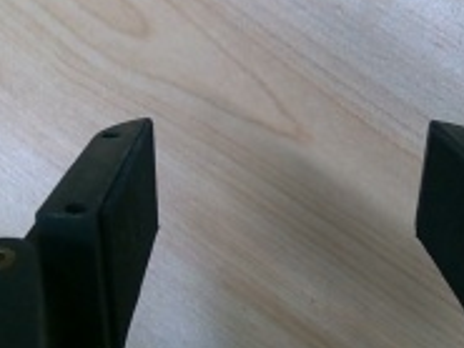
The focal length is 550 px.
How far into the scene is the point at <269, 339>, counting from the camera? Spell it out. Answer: fourteen centimetres
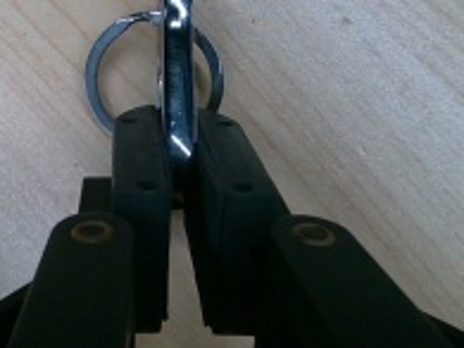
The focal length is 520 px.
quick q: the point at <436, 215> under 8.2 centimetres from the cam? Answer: nope
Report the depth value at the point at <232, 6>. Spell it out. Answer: twelve centimetres
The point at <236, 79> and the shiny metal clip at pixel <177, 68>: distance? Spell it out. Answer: three centimetres
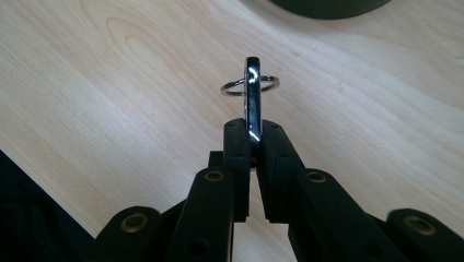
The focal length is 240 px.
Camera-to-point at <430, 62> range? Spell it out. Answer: seventeen centimetres
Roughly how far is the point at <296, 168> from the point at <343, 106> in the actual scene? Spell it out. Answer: twelve centimetres
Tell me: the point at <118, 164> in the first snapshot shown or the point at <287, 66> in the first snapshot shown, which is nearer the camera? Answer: the point at <118, 164> in the first snapshot shown
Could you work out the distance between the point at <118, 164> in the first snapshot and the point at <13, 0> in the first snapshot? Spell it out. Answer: nine centimetres
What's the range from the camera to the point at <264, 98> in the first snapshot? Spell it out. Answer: fourteen centimetres
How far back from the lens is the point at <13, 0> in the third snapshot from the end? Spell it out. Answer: fifteen centimetres
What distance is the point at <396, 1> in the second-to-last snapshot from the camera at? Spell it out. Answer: twelve centimetres
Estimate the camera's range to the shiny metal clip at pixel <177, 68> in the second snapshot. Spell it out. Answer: nine centimetres
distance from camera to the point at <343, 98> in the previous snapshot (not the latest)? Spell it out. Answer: twelve centimetres
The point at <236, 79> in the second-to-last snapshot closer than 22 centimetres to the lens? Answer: yep
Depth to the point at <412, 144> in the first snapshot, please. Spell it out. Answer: thirteen centimetres
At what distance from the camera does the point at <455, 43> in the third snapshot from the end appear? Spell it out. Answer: thirteen centimetres
